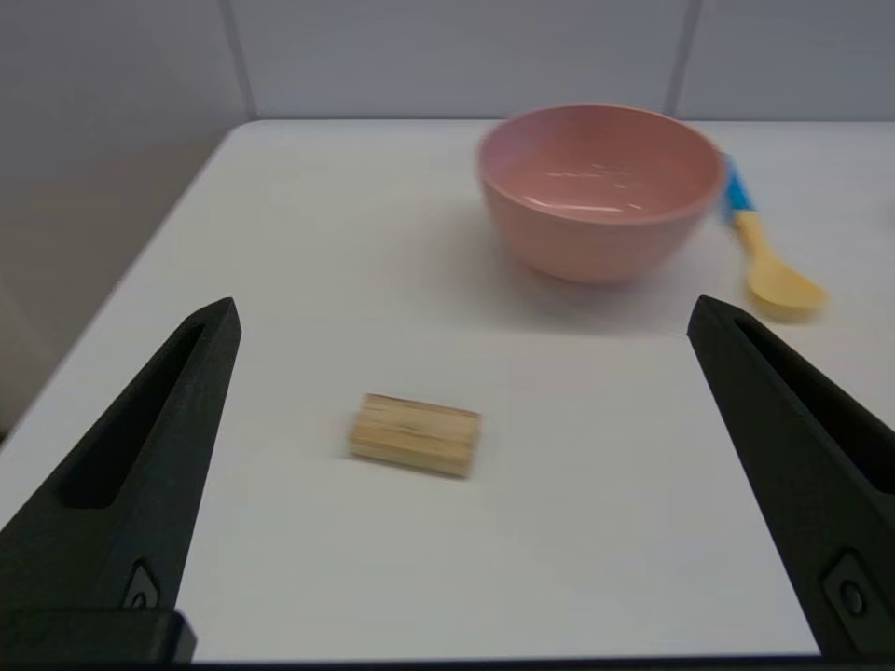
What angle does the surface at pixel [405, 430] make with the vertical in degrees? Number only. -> 86
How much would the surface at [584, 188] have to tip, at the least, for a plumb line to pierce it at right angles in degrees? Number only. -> 39
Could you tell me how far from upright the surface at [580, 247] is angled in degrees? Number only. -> 17
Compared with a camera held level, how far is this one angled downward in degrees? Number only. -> 44
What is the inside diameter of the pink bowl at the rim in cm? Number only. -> 14.3
